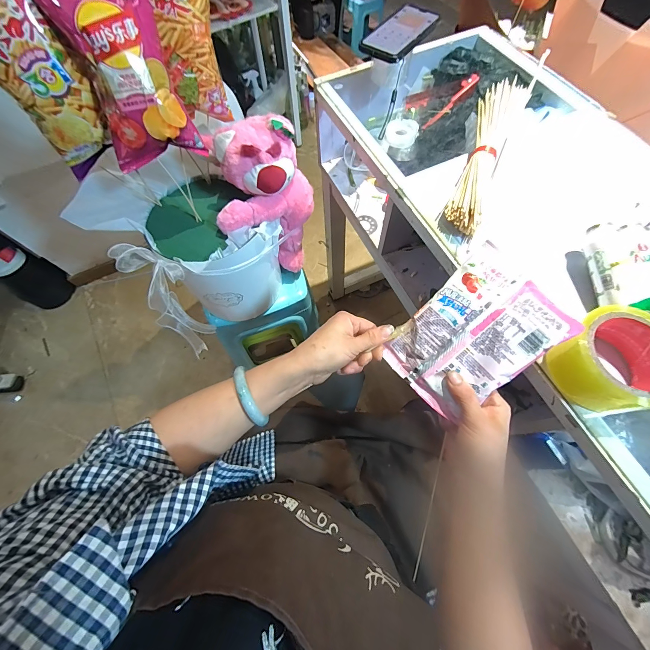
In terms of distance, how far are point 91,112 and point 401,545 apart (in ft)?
2.496

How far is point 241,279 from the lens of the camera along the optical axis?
0.615 m

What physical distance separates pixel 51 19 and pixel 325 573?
63.5 cm

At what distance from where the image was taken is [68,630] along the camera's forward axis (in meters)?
0.131

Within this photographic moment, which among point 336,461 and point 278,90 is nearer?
point 336,461

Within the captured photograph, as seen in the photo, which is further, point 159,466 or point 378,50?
point 378,50

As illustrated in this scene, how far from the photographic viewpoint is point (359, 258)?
4.292 ft

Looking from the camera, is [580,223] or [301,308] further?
[301,308]

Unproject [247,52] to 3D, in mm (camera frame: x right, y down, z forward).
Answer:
(-445, -1568, 1707)

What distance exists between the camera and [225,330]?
2.522 ft

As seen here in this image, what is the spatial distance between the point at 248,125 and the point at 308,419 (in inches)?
19.48

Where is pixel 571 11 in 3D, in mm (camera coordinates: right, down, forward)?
(521, -663, 627)

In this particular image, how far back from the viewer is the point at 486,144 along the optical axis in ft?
1.452

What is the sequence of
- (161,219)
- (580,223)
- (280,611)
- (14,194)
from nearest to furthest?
(280,611), (580,223), (161,219), (14,194)

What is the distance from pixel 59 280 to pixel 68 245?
18.0 centimetres

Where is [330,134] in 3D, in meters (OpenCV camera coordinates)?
(0.013, -0.425, 0.661)

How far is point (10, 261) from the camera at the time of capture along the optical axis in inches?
41.58

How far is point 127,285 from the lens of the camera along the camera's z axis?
1268mm

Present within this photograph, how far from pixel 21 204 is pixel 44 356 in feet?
1.865

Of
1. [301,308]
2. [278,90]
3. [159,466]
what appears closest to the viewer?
[159,466]

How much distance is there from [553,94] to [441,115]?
0.621ft

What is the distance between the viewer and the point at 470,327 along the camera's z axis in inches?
12.35

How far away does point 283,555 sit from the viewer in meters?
0.205
